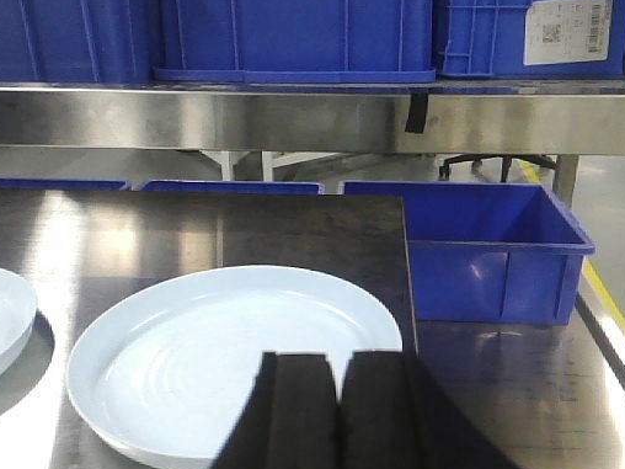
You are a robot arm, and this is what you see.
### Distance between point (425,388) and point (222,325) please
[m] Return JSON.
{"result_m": 0.308}

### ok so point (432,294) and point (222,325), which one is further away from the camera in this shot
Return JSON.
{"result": "point (432,294)"}

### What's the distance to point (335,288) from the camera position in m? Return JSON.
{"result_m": 0.411}

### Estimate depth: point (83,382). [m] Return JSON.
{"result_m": 0.330}

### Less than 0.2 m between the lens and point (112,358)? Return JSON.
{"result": false}

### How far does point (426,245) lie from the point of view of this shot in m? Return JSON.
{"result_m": 1.097}

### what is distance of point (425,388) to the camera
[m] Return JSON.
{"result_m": 0.102}

